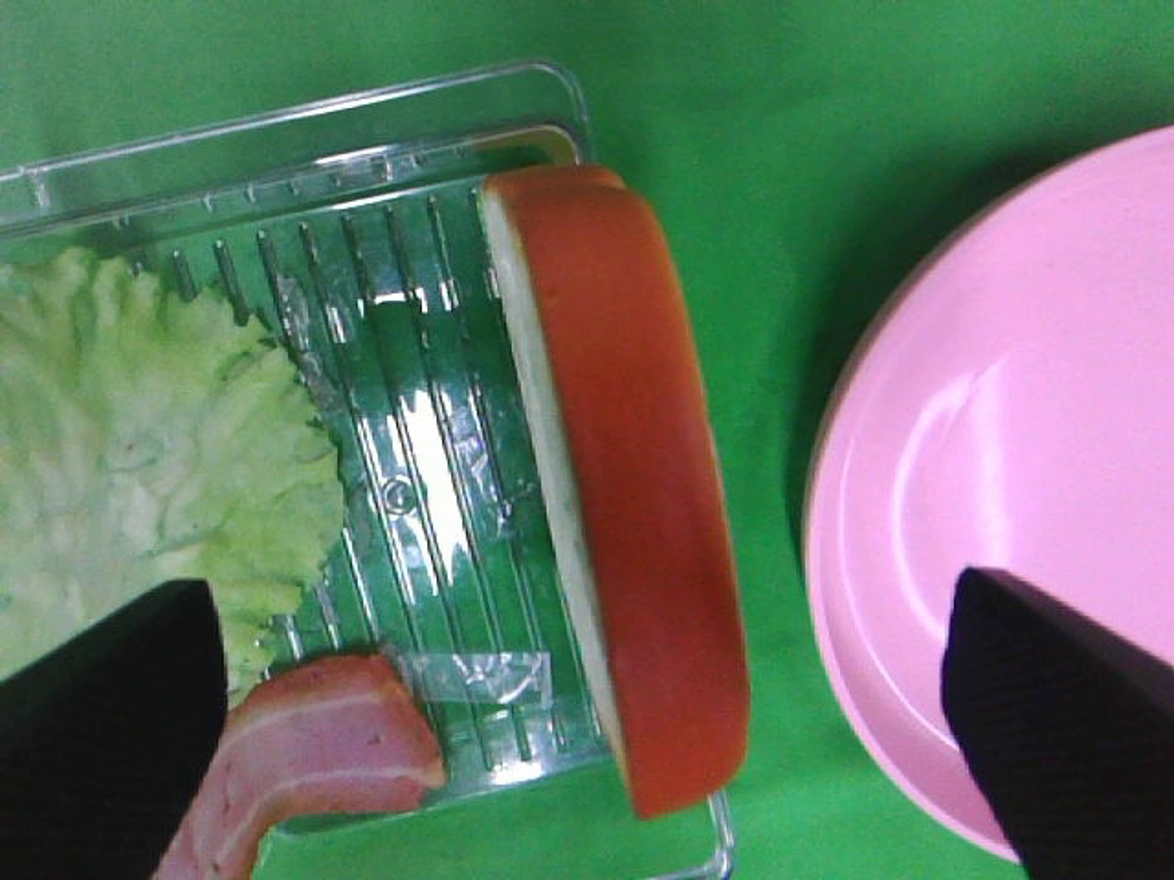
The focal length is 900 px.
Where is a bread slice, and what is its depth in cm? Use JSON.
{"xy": [597, 319], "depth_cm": 10.9}
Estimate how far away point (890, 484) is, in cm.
24.7
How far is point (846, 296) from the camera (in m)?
0.245
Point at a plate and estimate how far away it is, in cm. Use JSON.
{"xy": [996, 435], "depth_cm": 24.9}
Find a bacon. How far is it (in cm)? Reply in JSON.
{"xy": [327, 737], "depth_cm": 25.4}
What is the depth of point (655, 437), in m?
0.109
